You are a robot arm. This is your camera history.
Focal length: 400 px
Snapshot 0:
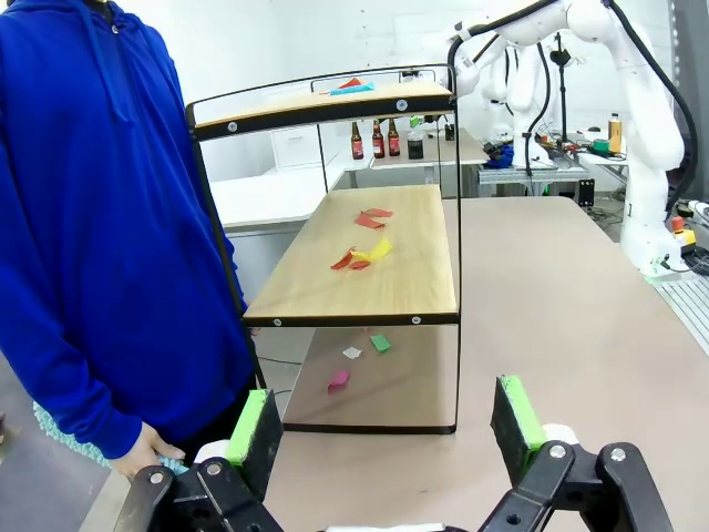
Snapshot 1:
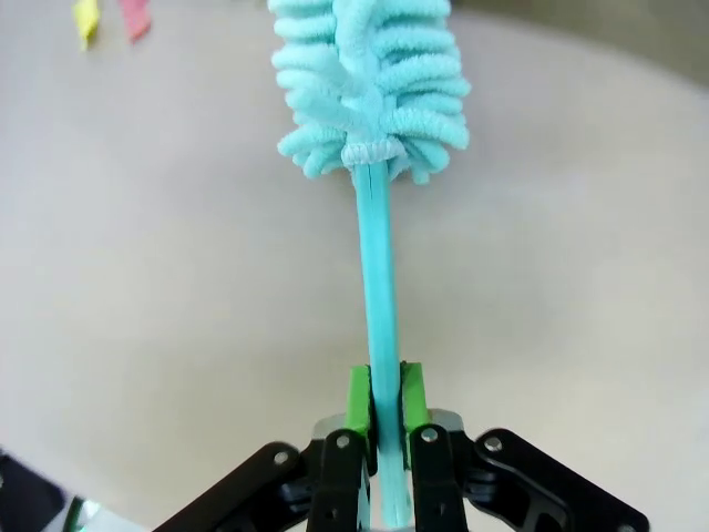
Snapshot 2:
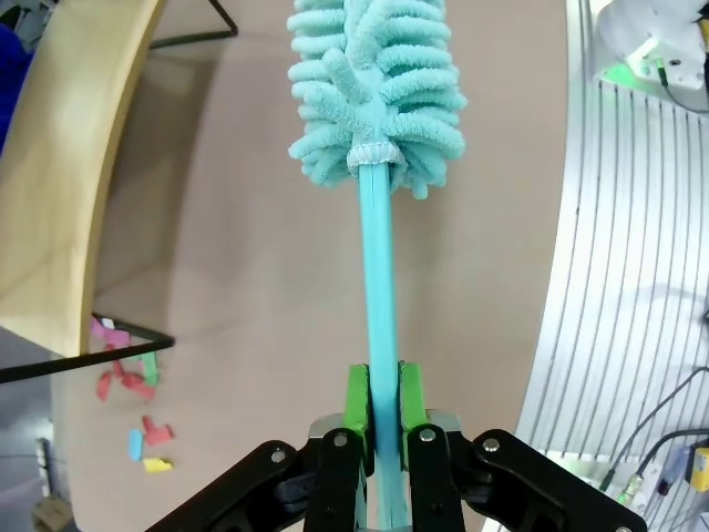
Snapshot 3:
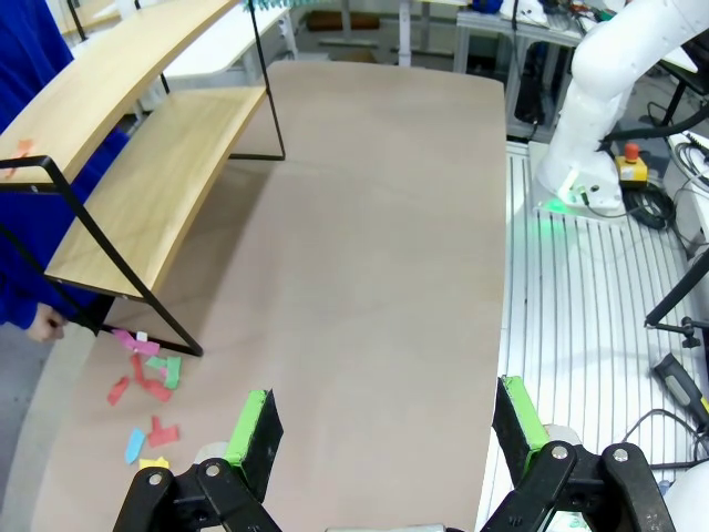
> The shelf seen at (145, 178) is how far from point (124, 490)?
430 mm
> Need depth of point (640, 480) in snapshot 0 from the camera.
73 mm
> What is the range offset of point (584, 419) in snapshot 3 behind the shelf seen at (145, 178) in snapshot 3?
80 mm
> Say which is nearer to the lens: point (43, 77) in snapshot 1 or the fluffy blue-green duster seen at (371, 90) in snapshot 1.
The fluffy blue-green duster seen at (371, 90) in snapshot 1
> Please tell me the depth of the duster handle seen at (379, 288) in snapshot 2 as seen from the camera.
135 mm
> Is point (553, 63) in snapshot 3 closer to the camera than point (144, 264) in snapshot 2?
No
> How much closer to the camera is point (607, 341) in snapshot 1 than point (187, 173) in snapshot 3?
278 mm
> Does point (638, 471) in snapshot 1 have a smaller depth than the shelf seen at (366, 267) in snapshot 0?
Yes
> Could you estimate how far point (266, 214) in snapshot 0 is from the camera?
1172 mm
